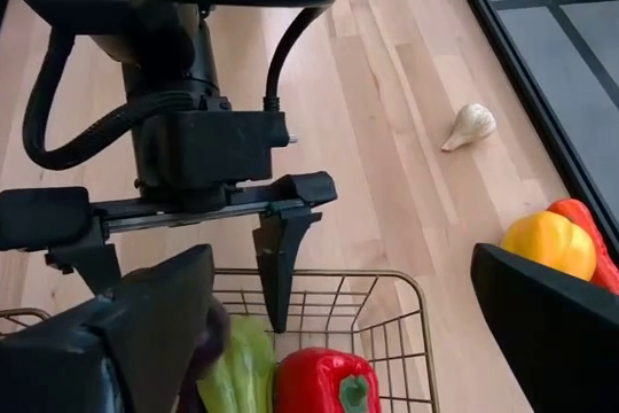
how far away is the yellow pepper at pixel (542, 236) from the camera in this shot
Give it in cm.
34.7
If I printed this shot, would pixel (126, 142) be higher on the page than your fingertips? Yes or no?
yes
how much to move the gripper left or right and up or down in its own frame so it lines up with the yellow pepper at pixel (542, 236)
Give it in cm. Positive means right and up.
21.4, -9.1
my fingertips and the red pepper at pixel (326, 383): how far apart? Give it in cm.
19.7
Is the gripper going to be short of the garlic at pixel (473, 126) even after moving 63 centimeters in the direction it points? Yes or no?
no
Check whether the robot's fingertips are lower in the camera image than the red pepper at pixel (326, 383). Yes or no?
no
